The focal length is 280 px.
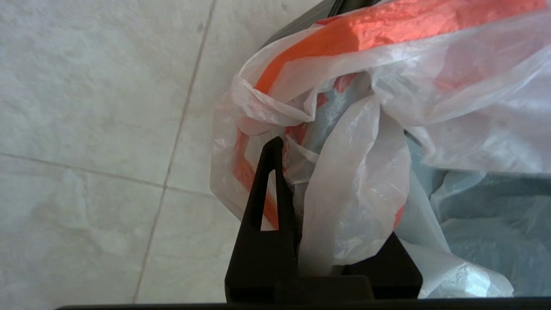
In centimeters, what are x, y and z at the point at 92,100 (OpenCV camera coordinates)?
(-20.4, -6.6, 31.4)

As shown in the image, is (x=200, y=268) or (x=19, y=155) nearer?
(x=19, y=155)

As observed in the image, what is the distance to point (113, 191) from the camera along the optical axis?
34.5 cm

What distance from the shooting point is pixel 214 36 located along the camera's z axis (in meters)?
0.328

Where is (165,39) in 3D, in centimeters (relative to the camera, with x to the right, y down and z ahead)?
(-12.3, -13.5, 31.6)

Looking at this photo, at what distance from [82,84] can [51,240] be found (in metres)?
0.198

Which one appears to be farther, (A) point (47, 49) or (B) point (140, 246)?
(B) point (140, 246)

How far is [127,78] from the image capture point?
31.6 cm

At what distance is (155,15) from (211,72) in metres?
0.084

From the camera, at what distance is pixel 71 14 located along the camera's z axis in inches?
11.41

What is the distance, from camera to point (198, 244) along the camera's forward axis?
15.52 inches

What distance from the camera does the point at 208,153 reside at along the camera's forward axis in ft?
1.184

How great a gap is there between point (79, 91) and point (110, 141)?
0.205 feet

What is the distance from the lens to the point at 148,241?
374mm

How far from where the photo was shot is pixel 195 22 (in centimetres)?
32.0

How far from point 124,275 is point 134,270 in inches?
0.62

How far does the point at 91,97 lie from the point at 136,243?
7.60 inches

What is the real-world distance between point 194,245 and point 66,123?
0.714 ft

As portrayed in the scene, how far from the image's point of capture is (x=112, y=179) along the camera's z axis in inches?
13.45

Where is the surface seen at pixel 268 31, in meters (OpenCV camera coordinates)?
(-0.007, -0.156, 0.343)

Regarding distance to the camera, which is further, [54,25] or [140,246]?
[140,246]
